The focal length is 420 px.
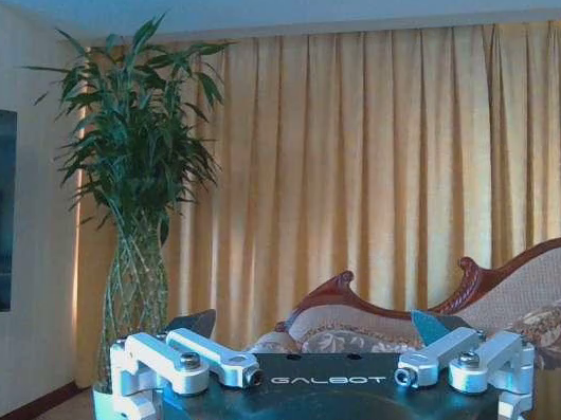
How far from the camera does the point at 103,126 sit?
2.004m

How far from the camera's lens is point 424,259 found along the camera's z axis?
2451mm

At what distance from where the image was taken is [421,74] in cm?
253.9

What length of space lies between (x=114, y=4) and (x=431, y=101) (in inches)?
73.60

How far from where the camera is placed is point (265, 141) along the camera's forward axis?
105.61 inches

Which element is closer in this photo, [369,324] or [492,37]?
[369,324]

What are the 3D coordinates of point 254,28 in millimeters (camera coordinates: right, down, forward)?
(-156, -1115, 2581)

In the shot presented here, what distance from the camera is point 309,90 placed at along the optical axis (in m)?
2.660

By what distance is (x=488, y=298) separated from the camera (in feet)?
6.130

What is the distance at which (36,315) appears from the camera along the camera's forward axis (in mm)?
2474

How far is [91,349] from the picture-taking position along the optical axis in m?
2.721

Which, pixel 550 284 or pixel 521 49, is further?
pixel 521 49

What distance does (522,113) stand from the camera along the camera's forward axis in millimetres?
2430

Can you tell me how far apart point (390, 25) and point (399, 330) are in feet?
5.891

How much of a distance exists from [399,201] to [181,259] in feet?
4.676

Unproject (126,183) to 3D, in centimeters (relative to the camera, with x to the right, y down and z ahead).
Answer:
(-71.9, -12.3, 197.8)

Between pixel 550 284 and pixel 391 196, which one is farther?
pixel 391 196

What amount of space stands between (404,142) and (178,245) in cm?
157.4

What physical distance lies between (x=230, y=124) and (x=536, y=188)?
191.4 cm

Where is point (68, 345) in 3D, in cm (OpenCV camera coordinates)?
(-137.8, 88.3, 271.7)

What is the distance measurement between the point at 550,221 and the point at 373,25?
157.1 cm
